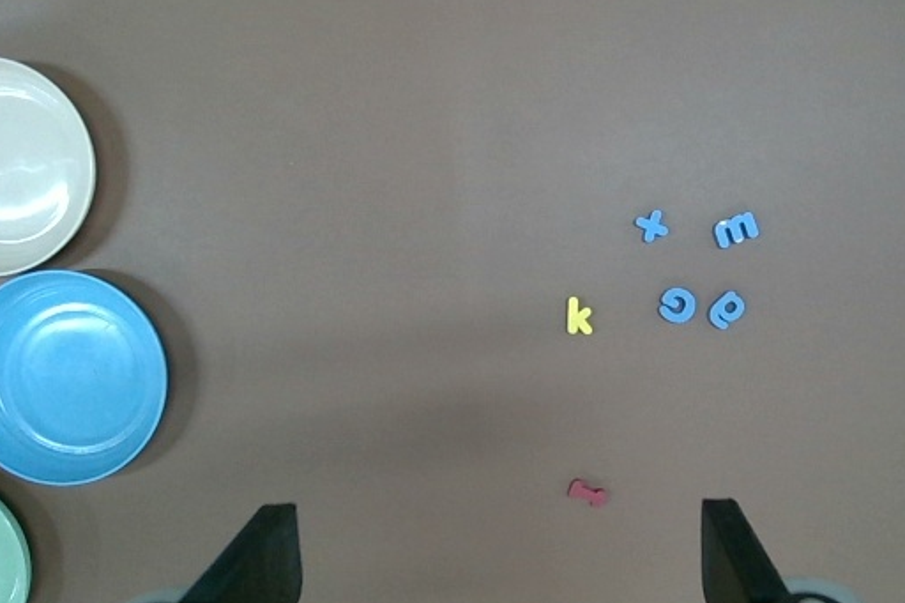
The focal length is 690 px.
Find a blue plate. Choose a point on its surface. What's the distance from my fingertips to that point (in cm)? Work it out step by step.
Where the fingertips would meet: pixel (499, 513), depth: about 16.4 cm
Blue plate: pixel (64, 377), depth: about 64.2 cm
Ahead = object depth - fingertip depth = 64.2 - 16.4 = 47.8 cm
Right of the fingertips: about -44.5 cm
Down from the fingertips: about 4.7 cm
Total distance = sqrt(ahead^2 + right^2 + down^2) = sqrt(47.8^2 + (-44.5)^2 + 4.7^2) = 65.5 cm
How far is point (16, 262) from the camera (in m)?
0.62
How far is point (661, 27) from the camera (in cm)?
61.1
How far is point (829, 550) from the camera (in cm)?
63.0
